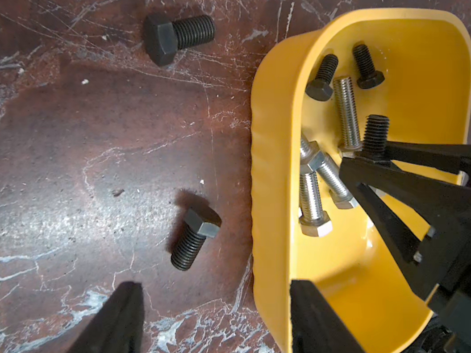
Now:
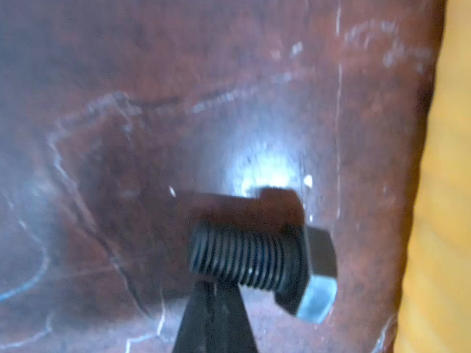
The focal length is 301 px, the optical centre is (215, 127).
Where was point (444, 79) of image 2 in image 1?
[253, 134]
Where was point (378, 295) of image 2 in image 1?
[242, 239]
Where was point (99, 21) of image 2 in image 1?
[108, 118]
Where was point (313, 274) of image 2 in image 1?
[203, 220]
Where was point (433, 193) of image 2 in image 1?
[255, 182]
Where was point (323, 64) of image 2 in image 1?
[204, 129]
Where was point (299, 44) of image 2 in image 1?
[193, 122]
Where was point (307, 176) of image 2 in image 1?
[201, 179]
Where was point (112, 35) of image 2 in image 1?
[113, 123]
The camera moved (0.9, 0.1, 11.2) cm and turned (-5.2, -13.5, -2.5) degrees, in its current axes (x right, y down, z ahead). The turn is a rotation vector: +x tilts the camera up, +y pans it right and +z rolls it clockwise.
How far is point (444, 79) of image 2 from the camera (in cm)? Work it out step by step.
In image 1: (253, 134)
Lens distortion: small
Without the rotation = (253, 134) rotated by (5.2, 13.5, 2.5) degrees = (329, 110)
Parallax in x = 329 − 444 = -115 px
Pixels from centre = 329 − 215 = 114 px
Depth = (focal length × move right − pixels from centre × move ahead) / parallax = (301 × 0.9 − 114 × 11.2) / (-115) = (270.9 − 1276.8) / (-115) = -1005.9 / (-115) = 8.7 cm
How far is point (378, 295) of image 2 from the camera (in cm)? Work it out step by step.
In image 1: (242, 239)
Lens distortion: small, but non-square pixels can throw off triangulation
Estimated depth ≈ 11.9 cm
